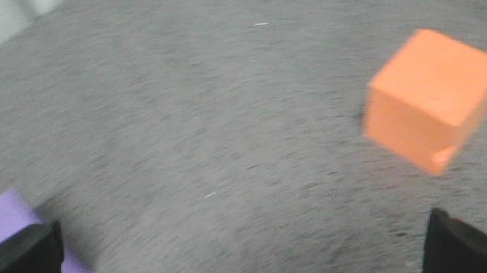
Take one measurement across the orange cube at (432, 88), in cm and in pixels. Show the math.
Physical size ≈ 8.8 cm
Opposite edges: (395, 154), (460, 41)
Apparent size = √((460 − 395)² + (154 − 41)²) = 130 px
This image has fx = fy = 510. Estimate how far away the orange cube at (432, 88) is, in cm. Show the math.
Depth = focal length × physical size ÷ apparent size = 510 × 8.8 ÷ 130 = 34.5 cm
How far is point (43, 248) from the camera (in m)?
0.087
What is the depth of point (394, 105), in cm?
33.4
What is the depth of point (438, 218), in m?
0.095
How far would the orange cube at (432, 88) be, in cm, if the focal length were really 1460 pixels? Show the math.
Depth = focal length × physical size ÷ apparent size = 1460 × 8.8 ÷ 130 = 98.8 cm
